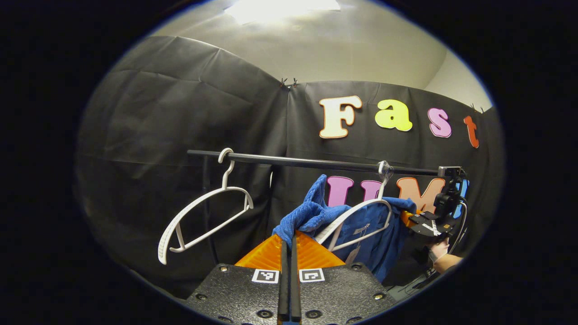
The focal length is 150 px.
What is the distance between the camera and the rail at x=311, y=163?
0.263 m.

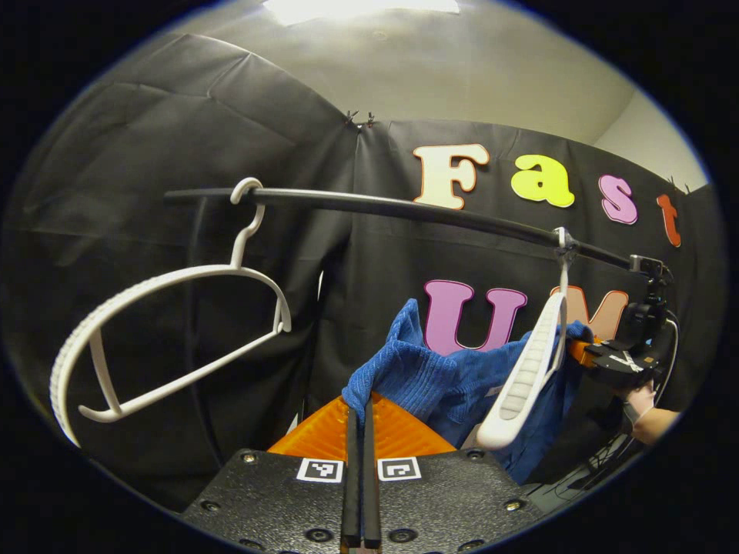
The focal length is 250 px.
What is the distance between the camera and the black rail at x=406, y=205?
0.198 m.

